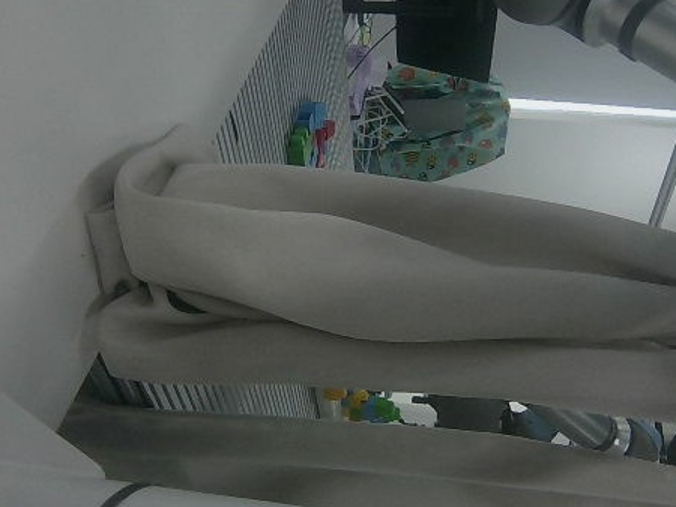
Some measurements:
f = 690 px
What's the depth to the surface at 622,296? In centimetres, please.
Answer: That's 67 centimeters.
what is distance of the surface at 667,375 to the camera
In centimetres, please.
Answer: Roughly 65 centimeters from the viewpoint.
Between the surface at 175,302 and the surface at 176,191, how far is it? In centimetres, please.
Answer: Roughly 12 centimeters.
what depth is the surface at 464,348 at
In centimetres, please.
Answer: Close to 69 centimeters.
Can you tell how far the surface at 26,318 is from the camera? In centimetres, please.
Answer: Roughly 62 centimeters from the viewpoint.
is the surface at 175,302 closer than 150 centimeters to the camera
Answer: Yes
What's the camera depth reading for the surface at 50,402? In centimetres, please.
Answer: Roughly 67 centimeters.
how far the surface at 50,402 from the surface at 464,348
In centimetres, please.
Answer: About 40 centimeters.
